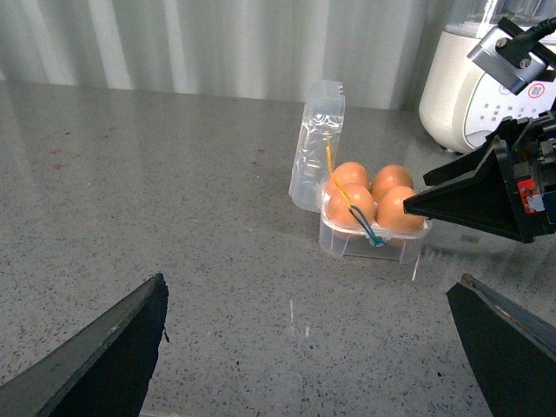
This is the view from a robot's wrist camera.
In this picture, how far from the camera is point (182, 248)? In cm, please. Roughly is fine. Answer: 32 cm
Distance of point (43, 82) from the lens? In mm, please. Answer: 788 mm
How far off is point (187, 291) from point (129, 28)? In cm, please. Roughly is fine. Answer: 66 cm
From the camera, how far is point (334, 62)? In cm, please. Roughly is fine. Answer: 71 cm
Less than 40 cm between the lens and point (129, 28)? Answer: no
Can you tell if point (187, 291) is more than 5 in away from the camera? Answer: yes
